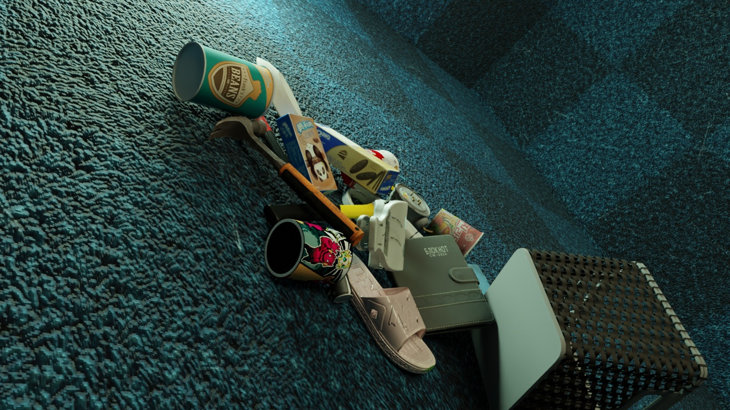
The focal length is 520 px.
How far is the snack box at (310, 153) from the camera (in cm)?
96.8
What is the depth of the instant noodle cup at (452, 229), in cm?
121.9
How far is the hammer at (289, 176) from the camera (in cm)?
86.0
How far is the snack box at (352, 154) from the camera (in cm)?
106.5
